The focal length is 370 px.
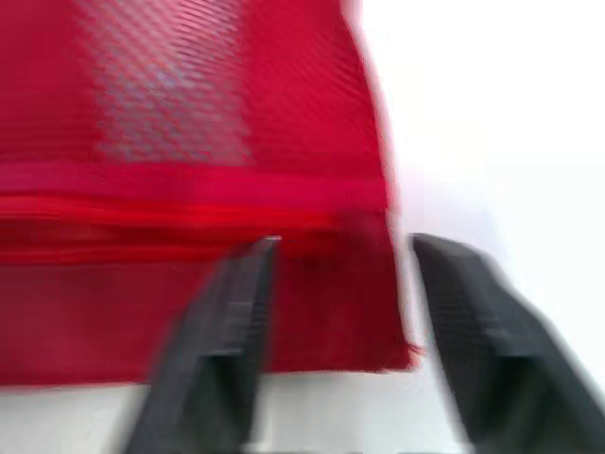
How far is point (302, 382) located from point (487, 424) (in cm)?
4.3

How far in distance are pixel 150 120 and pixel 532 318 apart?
0.106m

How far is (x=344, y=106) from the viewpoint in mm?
118

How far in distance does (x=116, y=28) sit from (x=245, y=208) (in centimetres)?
7.5

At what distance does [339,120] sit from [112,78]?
0.070m

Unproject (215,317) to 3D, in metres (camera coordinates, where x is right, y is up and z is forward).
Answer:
(-0.016, -0.016, 0.063)

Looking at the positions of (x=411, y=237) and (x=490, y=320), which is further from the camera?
(x=411, y=237)

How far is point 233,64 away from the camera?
117 millimetres

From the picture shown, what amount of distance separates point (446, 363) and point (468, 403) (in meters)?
0.010

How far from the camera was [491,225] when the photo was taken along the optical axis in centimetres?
12.3

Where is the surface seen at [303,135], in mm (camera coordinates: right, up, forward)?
(-1, 26, 111)

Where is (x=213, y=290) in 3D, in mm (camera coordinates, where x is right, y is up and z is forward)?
(-17, -13, 69)

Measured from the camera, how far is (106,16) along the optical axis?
11.7cm

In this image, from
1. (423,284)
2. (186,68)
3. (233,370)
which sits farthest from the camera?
(186,68)

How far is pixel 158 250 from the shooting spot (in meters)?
0.096

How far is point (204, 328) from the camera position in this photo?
0.202 ft

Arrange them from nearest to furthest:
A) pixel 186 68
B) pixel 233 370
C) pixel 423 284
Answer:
pixel 233 370
pixel 423 284
pixel 186 68

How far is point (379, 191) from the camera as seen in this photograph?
4.15 inches

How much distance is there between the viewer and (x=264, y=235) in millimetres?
94

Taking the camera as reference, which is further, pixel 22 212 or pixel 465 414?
pixel 22 212

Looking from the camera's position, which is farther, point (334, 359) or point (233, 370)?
point (334, 359)

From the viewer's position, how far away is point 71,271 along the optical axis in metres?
0.097
